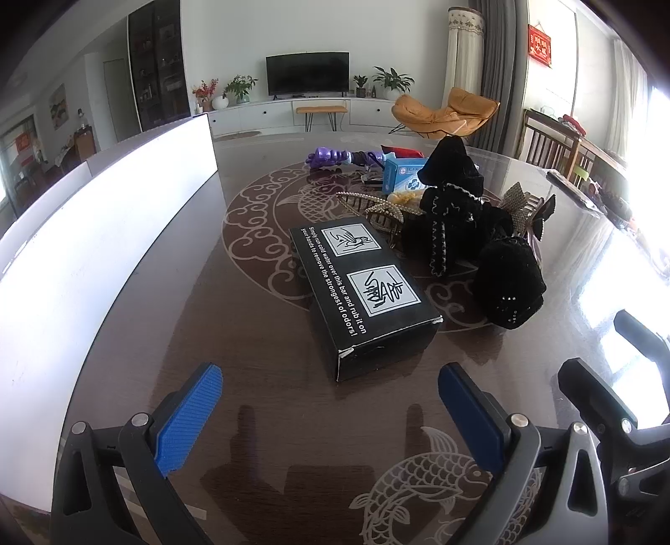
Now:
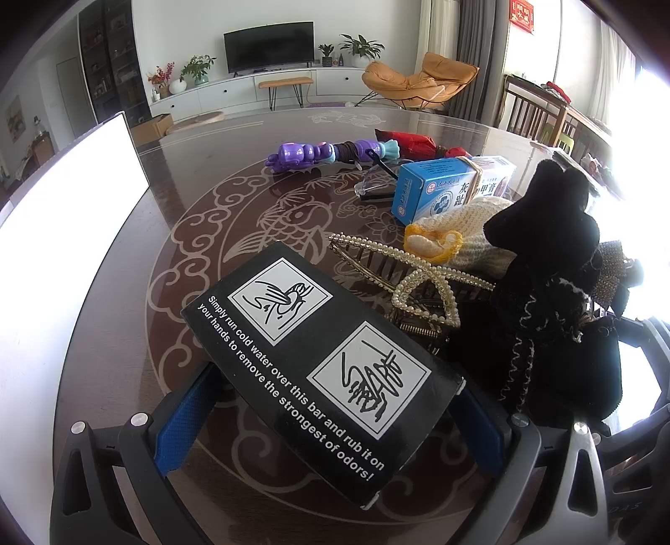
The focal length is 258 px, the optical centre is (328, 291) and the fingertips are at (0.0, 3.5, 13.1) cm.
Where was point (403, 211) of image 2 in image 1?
[387, 187]
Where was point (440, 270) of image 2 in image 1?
[396, 206]
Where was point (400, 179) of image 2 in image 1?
[386, 168]
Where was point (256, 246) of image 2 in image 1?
[297, 201]
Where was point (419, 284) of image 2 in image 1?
[382, 210]
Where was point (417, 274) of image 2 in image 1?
[381, 205]
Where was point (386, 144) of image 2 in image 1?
[387, 155]
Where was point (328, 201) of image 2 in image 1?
[344, 184]
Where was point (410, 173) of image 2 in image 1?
[390, 162]
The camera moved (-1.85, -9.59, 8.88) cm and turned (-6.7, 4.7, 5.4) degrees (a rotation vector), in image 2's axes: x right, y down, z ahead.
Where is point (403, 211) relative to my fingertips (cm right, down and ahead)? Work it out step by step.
Match in image 1: (387, 187)
Lens distortion: too large to triangulate
Estimated depth ≈ 16.5 cm
Right of the camera ≈ 5.1 cm
Down from the camera ≈ -5.4 cm
From the fingertips = (right, down, depth) - fingertips = (5.1, -5.4, 16.5) - (0.0, 3.5, 13.1) = (5.1, -8.9, 3.4) cm
Would closing now pinch that exact spot? no
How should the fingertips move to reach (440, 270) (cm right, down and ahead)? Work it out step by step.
Match in image 1: (396, 206)
Lens distortion: too large to triangulate
Estimated depth ≈ 11.7 cm
Right of the camera ≈ 5.5 cm
Down from the camera ≈ -1.0 cm
From the fingertips = (right, down, depth) - fingertips = (5.5, -1.0, 11.7) - (0.0, 3.5, 13.1) = (5.5, -4.5, -1.4) cm
Would closing now pinch that exact spot? no
